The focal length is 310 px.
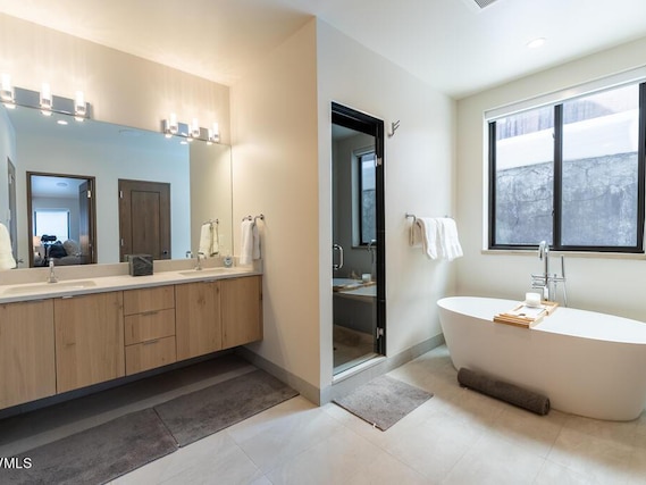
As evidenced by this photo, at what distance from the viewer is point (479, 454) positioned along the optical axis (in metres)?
1.79

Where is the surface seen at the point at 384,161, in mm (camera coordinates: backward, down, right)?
(-2733, -695, 522)

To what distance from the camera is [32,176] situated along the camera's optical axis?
2153 millimetres

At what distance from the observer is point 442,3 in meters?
2.04

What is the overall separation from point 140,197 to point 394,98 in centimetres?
237

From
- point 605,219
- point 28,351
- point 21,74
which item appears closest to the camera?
point 28,351

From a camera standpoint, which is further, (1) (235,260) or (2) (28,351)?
(1) (235,260)

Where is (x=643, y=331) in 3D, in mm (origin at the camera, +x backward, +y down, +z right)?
(-2321, 625, 2251)

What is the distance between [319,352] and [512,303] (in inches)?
77.3

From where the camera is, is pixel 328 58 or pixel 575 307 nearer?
pixel 328 58

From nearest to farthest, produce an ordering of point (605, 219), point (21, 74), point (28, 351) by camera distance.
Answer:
point (28, 351), point (21, 74), point (605, 219)

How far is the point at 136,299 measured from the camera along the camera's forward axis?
6.94ft

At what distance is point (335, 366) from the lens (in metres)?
2.69

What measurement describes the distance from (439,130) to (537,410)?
8.56 ft

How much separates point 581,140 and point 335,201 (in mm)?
2574

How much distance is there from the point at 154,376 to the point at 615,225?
4.17 metres

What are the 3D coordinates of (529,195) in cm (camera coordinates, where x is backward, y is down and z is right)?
(-328, -47, 209)

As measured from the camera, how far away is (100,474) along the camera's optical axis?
5.15 feet

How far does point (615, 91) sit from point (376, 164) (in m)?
2.11

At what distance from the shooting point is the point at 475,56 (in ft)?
8.83

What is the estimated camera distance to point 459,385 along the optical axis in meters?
2.57

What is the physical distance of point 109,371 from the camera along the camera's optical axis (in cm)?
200

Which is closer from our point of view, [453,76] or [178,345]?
[178,345]
